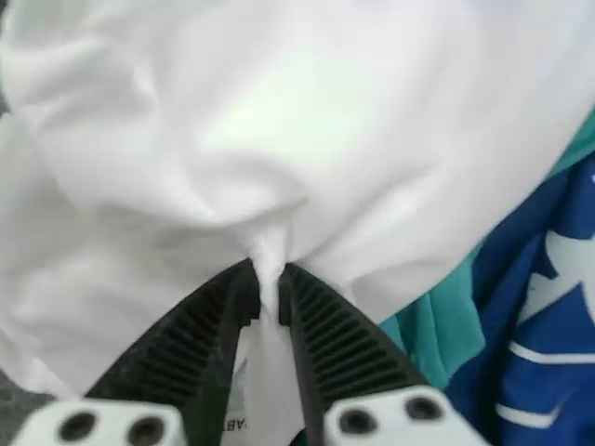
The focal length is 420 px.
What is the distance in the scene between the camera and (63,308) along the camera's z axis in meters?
0.14

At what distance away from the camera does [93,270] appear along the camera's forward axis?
0.14 metres

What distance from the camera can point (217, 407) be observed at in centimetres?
9.4

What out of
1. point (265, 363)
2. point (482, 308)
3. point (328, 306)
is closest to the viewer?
point (328, 306)

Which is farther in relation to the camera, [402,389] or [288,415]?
[288,415]

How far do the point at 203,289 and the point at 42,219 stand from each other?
0.07 m

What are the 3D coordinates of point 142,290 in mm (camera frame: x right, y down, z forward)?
(-51, 24, 144)

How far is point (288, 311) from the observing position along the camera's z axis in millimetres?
116

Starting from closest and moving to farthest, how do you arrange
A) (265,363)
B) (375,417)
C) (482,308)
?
(375,417) → (265,363) → (482,308)

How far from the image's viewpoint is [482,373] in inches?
6.36

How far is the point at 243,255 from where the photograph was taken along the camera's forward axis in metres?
0.14

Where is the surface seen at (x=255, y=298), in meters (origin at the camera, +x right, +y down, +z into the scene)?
(-0.011, 0.024, 0.125)

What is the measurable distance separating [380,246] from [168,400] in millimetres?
83

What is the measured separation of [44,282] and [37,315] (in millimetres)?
11

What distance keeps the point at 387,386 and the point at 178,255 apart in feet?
0.28

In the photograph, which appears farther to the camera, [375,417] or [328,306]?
[328,306]

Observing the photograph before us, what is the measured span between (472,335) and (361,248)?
5.1cm

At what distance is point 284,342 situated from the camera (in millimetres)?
129

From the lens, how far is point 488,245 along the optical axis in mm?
154

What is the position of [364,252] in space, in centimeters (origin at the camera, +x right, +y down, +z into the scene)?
(2.4, 1.1, 14.0)

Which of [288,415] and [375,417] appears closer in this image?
[375,417]

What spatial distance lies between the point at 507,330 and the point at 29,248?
172 mm

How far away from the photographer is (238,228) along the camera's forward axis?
0.14 m
